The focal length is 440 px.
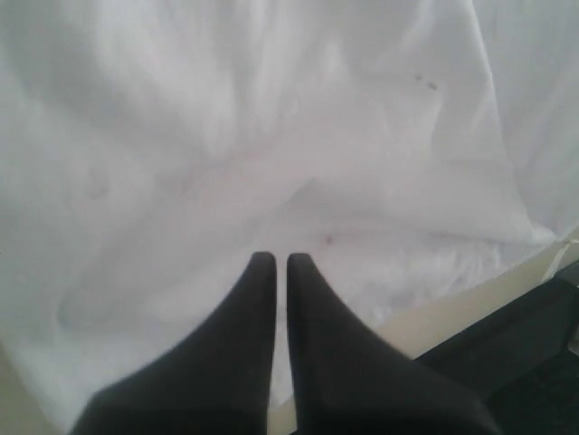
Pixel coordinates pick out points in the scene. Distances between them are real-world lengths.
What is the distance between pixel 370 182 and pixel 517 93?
0.439 ft

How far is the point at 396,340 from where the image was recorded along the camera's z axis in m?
0.31

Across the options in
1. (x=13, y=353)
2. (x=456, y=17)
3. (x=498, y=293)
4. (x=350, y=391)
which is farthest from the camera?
(x=498, y=293)

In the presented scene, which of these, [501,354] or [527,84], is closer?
[527,84]

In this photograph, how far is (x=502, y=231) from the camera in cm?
34.8

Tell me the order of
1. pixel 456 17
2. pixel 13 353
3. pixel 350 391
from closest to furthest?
pixel 350 391, pixel 13 353, pixel 456 17

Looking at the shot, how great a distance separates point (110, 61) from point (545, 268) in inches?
16.72

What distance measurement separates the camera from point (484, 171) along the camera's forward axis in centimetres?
30.4

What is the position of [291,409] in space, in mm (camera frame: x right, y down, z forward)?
(2, 128, 271)

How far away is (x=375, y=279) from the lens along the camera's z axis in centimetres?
27.1

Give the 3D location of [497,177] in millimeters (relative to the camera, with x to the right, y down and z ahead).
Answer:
(148, -14, 316)

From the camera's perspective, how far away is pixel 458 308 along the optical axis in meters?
0.35

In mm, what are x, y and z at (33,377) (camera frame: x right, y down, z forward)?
(-94, 67, 167)

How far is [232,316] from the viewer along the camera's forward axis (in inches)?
3.31

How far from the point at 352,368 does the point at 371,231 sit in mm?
195

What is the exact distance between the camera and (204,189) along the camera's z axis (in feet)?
0.60

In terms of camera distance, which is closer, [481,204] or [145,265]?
[145,265]

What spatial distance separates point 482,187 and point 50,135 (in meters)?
0.27

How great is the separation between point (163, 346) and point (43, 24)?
5.25 inches

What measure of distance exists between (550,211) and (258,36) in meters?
0.33

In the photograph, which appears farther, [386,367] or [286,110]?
[286,110]

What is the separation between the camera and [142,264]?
177mm

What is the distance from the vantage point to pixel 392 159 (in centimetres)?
24.3
